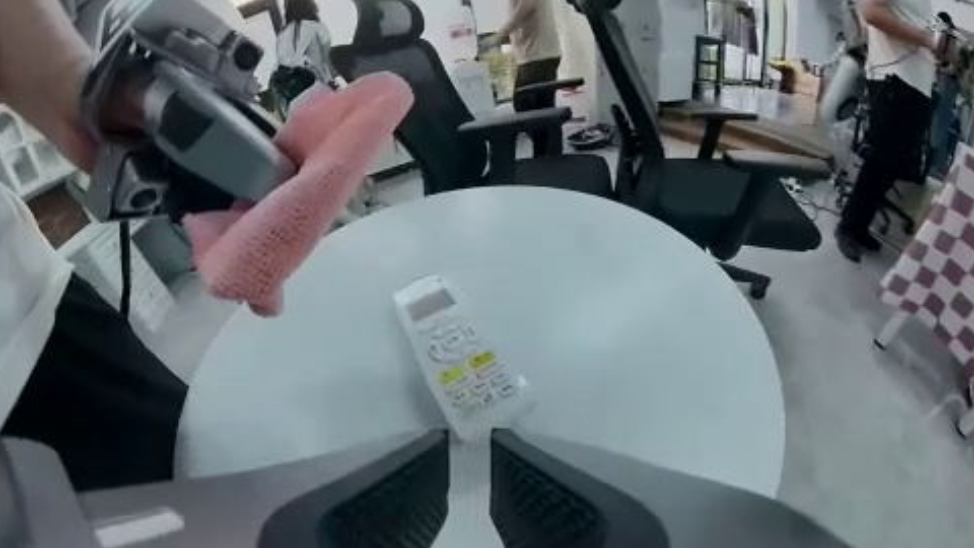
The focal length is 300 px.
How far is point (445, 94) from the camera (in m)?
0.994
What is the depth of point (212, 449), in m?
0.178
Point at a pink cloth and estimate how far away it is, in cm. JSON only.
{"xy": [248, 250], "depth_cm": 8.9}
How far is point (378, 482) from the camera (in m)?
0.067
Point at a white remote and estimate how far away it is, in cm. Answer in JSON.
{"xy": [473, 386], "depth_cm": 17.0}
